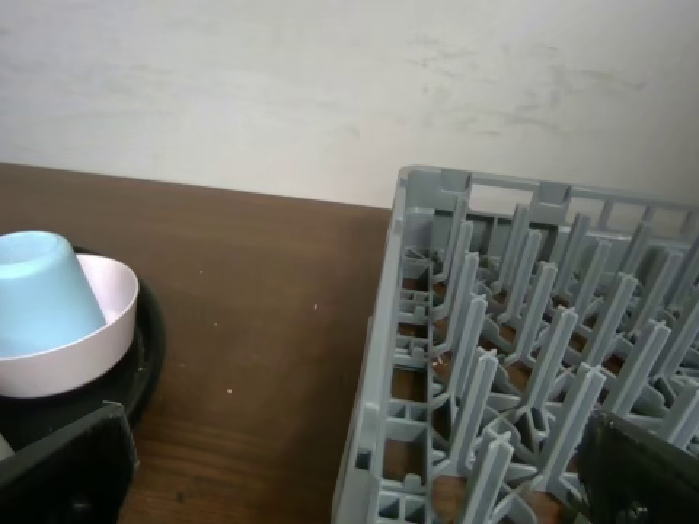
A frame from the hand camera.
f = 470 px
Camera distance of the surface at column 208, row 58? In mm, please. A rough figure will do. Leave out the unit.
560
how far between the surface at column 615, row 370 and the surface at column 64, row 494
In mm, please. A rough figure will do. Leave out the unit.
380
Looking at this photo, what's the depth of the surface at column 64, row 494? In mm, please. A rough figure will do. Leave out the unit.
75
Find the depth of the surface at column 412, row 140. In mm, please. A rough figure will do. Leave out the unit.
573
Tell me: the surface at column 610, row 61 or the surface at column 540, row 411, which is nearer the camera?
surface at column 540, row 411
